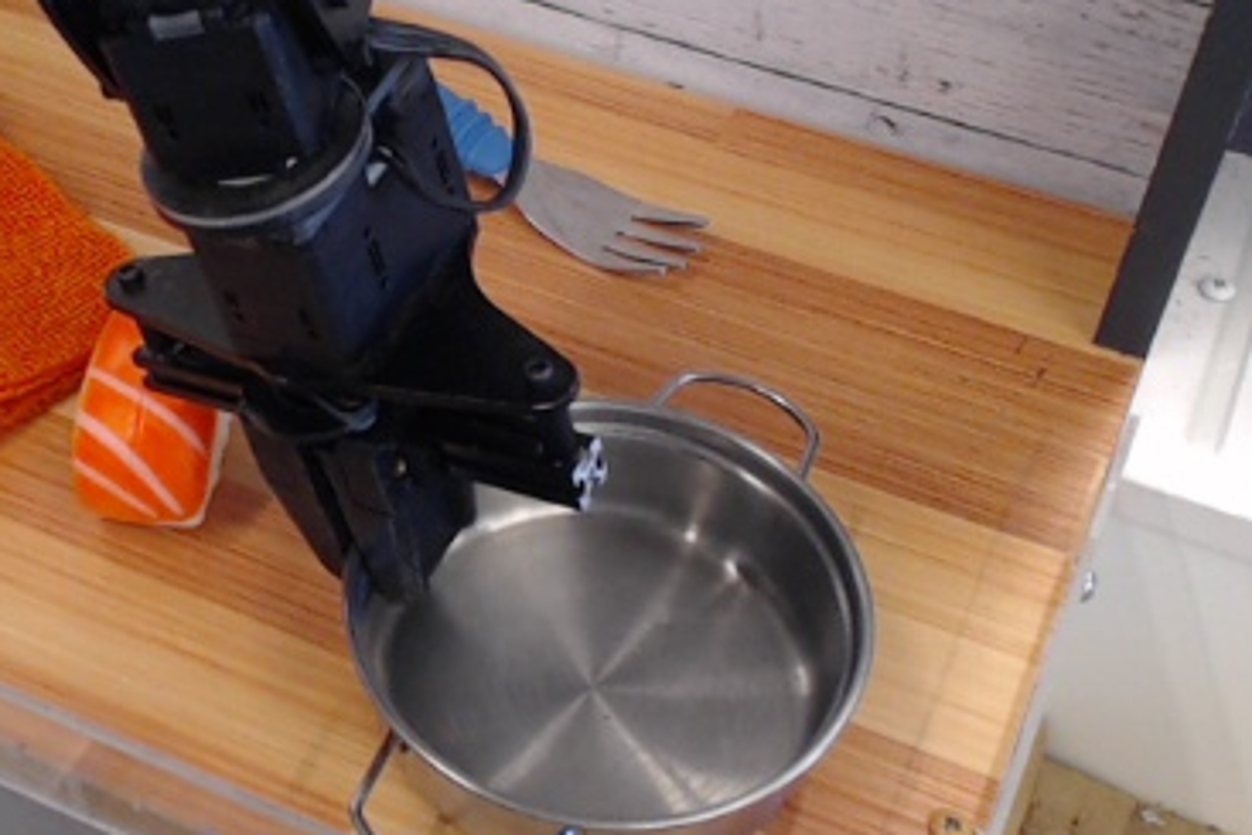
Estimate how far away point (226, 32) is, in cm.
32.3
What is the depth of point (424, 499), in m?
0.387
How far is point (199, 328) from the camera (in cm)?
38.9
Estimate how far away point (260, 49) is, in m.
0.324
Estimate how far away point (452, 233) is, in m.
0.385
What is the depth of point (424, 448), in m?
0.383
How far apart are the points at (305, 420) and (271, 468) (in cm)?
1.3
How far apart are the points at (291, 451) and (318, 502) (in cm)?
1.6
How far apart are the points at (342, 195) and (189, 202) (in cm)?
2.7
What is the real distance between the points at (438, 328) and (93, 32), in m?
0.082
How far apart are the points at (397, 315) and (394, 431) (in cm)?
2.1
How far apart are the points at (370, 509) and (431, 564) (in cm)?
1.9
